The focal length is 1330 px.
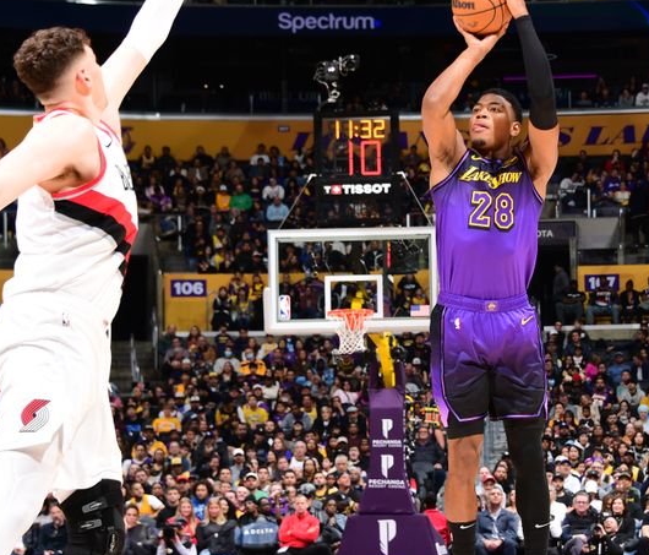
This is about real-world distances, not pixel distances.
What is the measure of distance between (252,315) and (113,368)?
10.4ft

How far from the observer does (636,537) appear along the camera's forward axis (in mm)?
15916

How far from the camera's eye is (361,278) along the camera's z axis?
656 inches

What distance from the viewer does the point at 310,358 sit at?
24.8m

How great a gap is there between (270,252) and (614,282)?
13.4 meters

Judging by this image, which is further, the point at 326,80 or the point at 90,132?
the point at 326,80

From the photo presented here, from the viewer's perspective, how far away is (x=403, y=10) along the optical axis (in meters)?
33.2

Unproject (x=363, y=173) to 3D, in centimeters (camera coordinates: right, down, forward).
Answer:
(49, -132, 1695)

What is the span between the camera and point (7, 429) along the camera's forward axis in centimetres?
435

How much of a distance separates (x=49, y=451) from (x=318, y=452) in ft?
52.7

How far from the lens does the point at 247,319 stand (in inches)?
1032

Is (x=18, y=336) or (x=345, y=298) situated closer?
(x=18, y=336)

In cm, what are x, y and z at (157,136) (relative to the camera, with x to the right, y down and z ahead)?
(-405, -341, 3232)

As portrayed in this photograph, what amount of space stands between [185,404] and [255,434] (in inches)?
86.3

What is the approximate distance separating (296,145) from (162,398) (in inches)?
443

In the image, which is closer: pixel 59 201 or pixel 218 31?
pixel 59 201

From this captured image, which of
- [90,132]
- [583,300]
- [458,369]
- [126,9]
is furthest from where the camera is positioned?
[126,9]

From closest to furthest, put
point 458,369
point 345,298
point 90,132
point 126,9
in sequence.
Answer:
point 90,132, point 458,369, point 345,298, point 126,9

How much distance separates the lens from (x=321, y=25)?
32.9 m

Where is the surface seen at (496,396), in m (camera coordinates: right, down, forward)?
(0.86, 0.60, 6.68)

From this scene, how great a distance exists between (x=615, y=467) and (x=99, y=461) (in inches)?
609

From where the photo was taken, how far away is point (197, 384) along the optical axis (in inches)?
936

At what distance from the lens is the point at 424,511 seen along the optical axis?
16.9 meters
